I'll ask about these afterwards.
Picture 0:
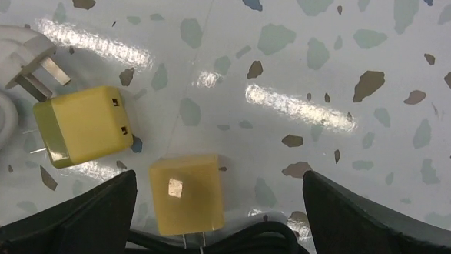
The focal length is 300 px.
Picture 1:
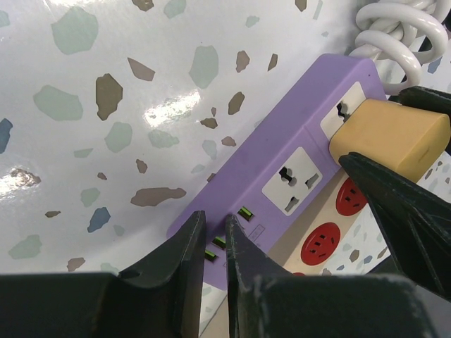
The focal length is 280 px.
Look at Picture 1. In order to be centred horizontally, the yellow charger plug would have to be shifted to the left.
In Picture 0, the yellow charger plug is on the left.
